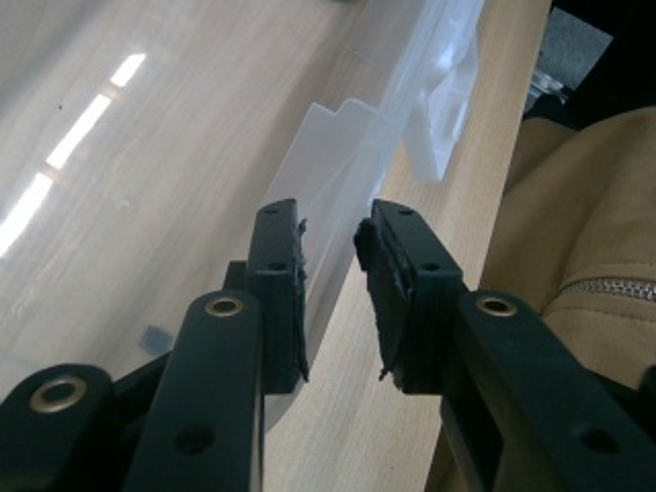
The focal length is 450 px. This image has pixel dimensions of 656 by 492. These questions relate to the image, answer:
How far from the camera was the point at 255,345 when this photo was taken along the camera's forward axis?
0.07 meters

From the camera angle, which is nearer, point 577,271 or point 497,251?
point 577,271

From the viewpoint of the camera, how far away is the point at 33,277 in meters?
0.17

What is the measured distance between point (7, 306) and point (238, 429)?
15.5cm

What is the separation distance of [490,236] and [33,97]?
9.17 inches

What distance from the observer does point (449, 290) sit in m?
0.08

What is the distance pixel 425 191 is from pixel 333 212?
0.483ft

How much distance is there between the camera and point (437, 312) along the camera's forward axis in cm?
7.8

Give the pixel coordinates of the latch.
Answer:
(441, 101)

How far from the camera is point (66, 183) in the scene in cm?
17.9

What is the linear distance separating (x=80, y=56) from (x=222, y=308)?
0.18 metres

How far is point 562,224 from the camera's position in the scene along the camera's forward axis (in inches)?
10.76

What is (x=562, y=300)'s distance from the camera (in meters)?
0.22

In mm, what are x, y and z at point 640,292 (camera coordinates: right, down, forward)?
(132, 20, 195)

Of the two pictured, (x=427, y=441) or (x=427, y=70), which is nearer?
(x=427, y=70)

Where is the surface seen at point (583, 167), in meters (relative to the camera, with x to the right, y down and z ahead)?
(0.162, -0.050, 0.291)

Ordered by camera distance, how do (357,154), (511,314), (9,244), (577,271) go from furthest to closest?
(577,271) > (9,244) > (357,154) > (511,314)

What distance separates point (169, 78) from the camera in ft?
0.69
